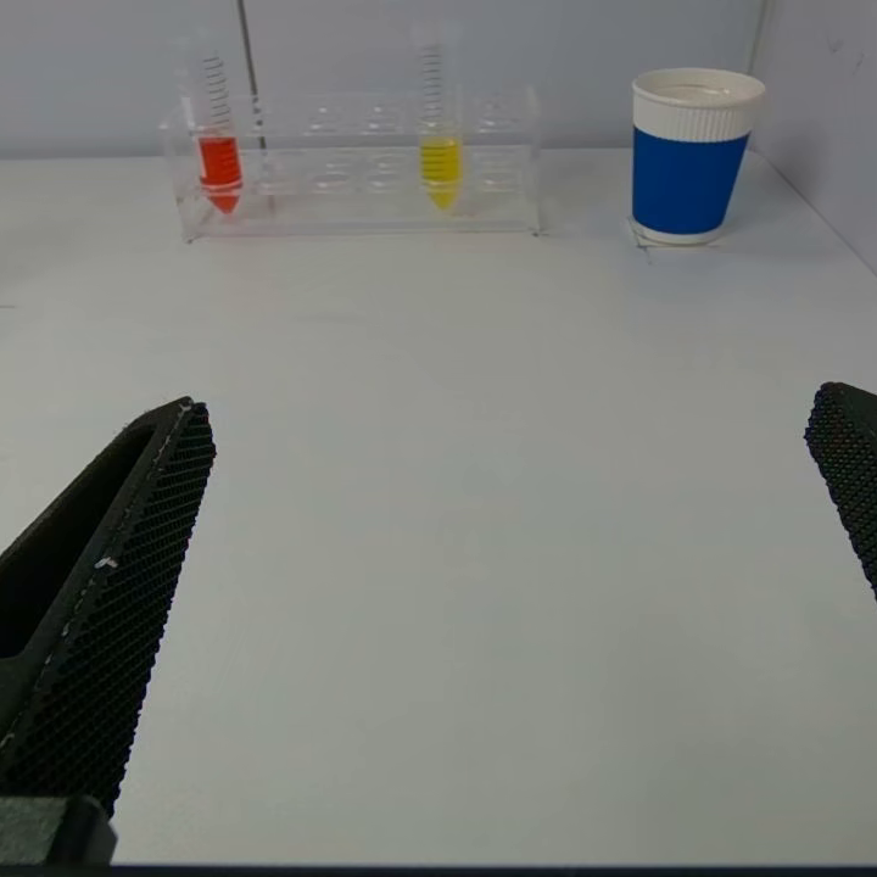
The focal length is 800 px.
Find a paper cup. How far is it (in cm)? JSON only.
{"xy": [694, 105], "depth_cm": 44.2}
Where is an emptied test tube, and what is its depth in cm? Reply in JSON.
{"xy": [429, 38], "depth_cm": 62.3}
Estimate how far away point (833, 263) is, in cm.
47.9
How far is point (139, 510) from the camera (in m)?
0.094
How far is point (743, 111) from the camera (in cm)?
44.5
